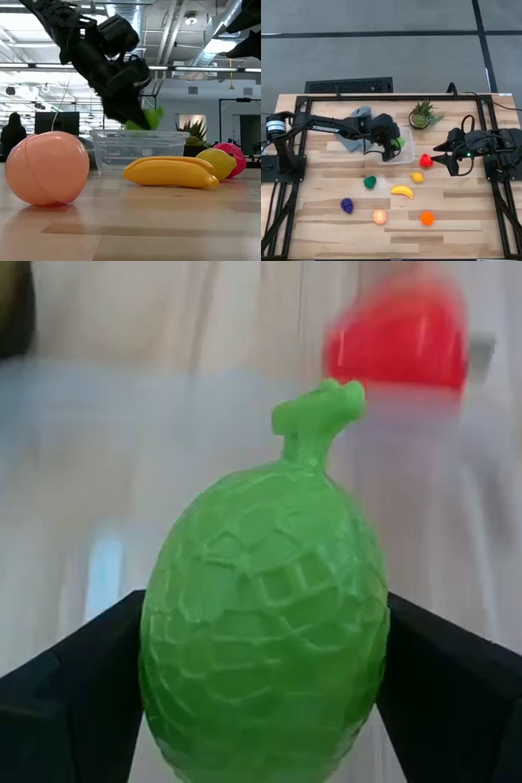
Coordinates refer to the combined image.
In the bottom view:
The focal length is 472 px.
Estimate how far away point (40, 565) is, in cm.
18.8
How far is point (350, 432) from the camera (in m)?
0.218
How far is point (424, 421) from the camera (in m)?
0.222
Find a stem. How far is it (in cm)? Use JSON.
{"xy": [309, 428], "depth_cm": 8.5}
